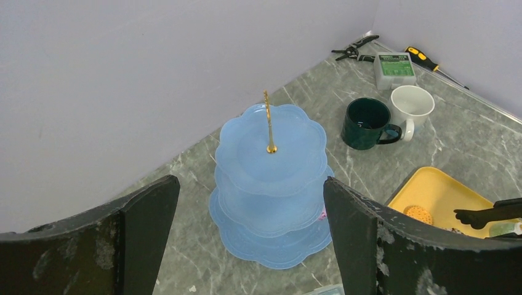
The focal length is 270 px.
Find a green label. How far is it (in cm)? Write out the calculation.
Pixel: (396, 64)
Edge pixels: (381, 65), (410, 65)
Span in pixels = 410 - 381 = 29 px
Real span ~ 7.5 cm
Depth = focal length * real span / span in pixels = 270 * 7.5 / 29 = 69.8 cm
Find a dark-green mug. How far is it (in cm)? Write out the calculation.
Pixel: (367, 118)
Edge pixels: (362, 98), (374, 145)
Span in pixels = sqrt((374 - 362)**2 + (145 - 98)**2) = 49 px
Real span ~ 10.6 cm
Depth = focal length * real span / span in pixels = 270 * 10.6 / 49 = 58.4 cm
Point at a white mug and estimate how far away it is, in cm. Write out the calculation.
Pixel: (412, 107)
Edge pixels: (391, 96), (423, 123)
Span in pixels = sqrt((423 - 391)**2 + (123 - 96)**2) = 42 px
Real span ~ 8.8 cm
Depth = focal length * real span / span in pixels = 270 * 8.8 / 42 = 56.6 cm
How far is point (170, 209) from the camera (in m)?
0.137
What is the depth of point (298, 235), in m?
0.503
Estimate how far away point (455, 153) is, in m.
0.584
